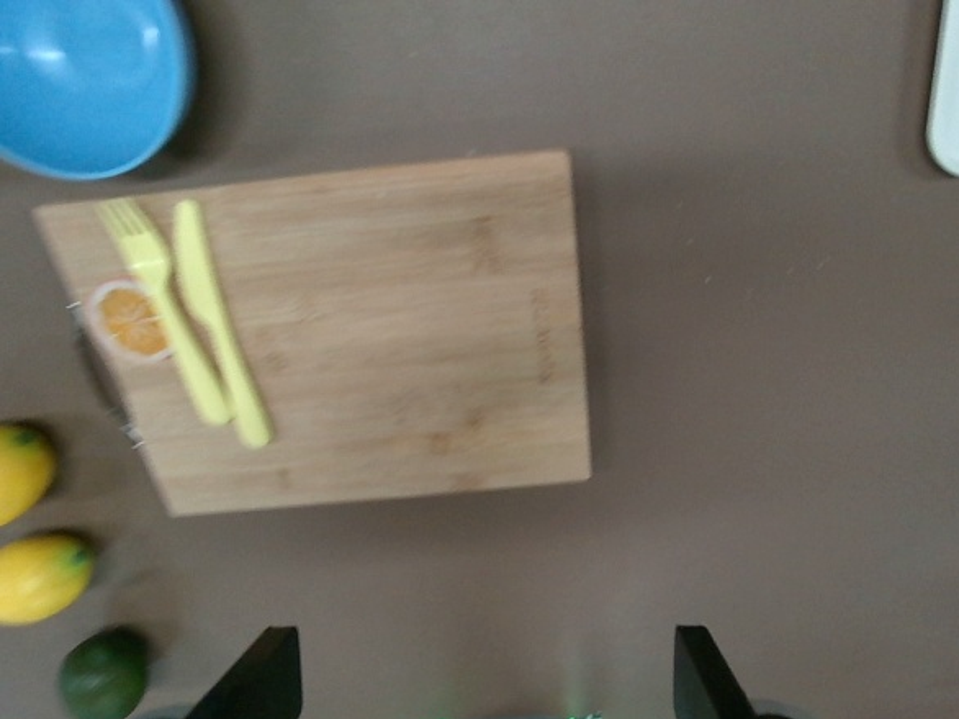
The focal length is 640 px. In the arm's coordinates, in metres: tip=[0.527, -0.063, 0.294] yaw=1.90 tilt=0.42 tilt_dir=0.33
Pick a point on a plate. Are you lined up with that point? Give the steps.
Plate: at (95, 72)
Spot straight below the gripper: (509, 282)
Gap right in the picture ~ -0.227 m
Gap up in the picture ~ 0.127 m
Picture right, in the arm's axes = (cos(yaw), sin(yaw)) = (cos(1.90), sin(1.90)) = (-0.323, 0.946)
Picture up, in the arm's axes = (-sin(yaw), cos(yaw)) = (-0.946, -0.323)
Move = gap right * picture right + gap up * picture up = -0.227 * (-0.323, 0.946) + 0.127 * (-0.946, -0.323) = (-0.047, -0.256) m
Target = tip + move = (0.527, -0.063) + (-0.047, -0.256) = (0.480, -0.319) m
Distance to move = sqrt((-0.047)**2 + (-0.256)**2) = 0.260 m
Lined up (within 0.02 m)? 0.260 >= 0.02, so no
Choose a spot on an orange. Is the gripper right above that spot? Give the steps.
Orange: at (125, 320)
Spot straight below the gripper: (509, 282)
Gap right in the picture ~ -0.255 m
Gap up in the picture ~ -0.017 m
Picture right, in the arm's axes = (cos(yaw), sin(yaw)) = (cos(1.90), sin(1.90)) = (-0.323, 0.946)
Picture up, in the arm's axes = (-sin(yaw), cos(yaw)) = (-0.946, -0.323)
Move = gap right * picture right + gap up * picture up = -0.255 * (-0.323, 0.946) + (-0.017) * (-0.946, -0.323) = (0.098, -0.236) m
Target = tip + move = (0.527, -0.063) + (0.098, -0.236) = (0.625, -0.299) m
Distance to move = sqrt(0.098**2 + (-0.236)**2) = 0.256 m
Lined up (within 0.02 m)? 0.256 >= 0.02, so no
